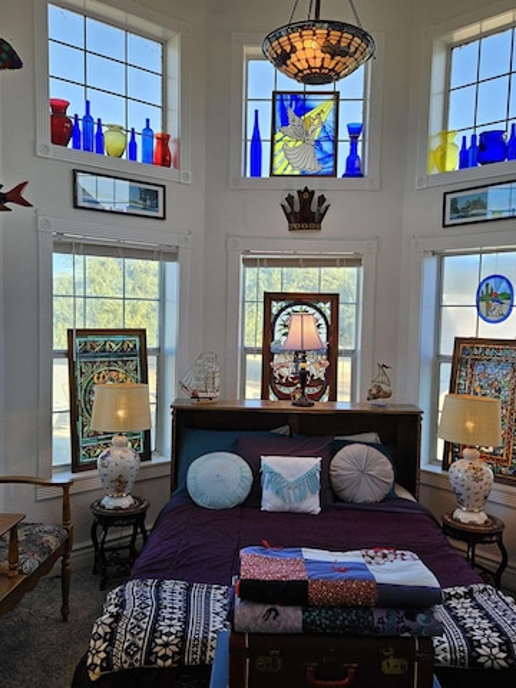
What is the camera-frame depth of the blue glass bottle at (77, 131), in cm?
396.9
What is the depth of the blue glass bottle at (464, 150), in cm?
414.1
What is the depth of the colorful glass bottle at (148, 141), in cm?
425.0
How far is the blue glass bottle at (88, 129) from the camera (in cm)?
399.8
